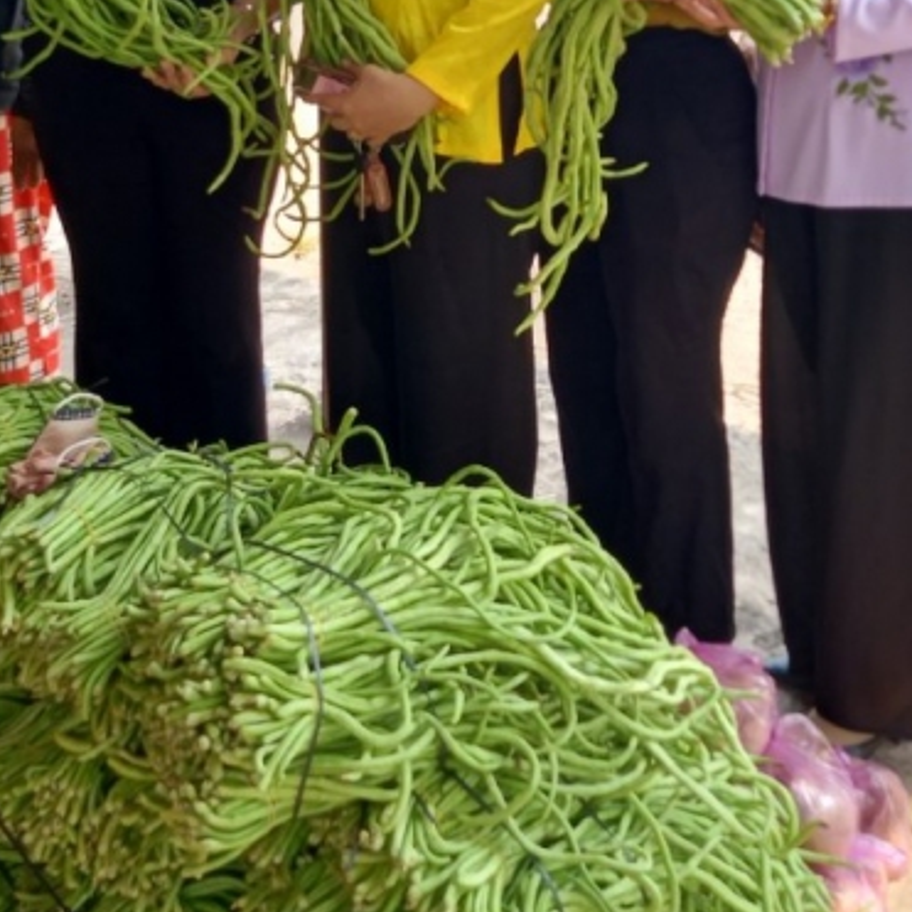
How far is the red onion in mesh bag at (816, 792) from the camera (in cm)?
200.6
